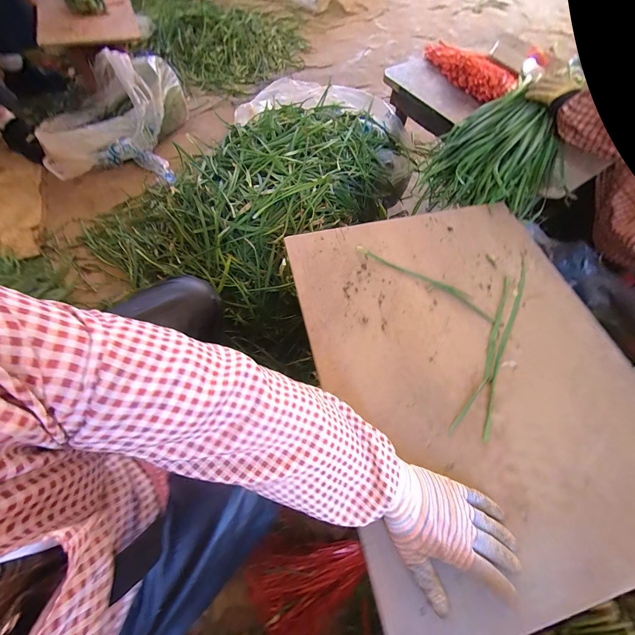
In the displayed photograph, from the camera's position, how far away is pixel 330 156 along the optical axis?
79.1cm

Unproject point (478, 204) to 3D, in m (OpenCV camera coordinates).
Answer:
(0.348, -0.244, 0.577)

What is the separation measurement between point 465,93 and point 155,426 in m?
1.07

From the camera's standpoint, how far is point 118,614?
0.807ft

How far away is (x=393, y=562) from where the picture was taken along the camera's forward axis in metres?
0.31

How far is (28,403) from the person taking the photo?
130mm

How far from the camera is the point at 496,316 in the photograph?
0.45 meters

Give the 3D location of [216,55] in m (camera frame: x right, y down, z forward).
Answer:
(-0.603, -1.574, 1.598)

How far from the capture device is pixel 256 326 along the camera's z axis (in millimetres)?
732

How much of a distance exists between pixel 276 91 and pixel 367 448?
1.66m

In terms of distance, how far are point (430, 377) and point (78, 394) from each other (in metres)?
0.39

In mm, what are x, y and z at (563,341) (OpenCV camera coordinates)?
(403, 39, 436)

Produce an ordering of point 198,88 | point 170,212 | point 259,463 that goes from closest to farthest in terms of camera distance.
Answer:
point 259,463 < point 170,212 < point 198,88

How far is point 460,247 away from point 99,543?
24.36 inches

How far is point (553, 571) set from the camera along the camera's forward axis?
11.87 inches

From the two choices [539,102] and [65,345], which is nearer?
[65,345]

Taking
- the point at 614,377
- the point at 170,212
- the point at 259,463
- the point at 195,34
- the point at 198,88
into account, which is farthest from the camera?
the point at 195,34

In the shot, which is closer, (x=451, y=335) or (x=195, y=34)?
(x=451, y=335)

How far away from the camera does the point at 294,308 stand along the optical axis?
0.72 metres

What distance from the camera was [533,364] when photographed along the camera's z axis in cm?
41.7

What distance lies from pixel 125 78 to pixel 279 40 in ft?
4.25

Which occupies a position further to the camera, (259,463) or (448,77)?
(448,77)

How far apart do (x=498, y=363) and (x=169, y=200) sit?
85.6 centimetres
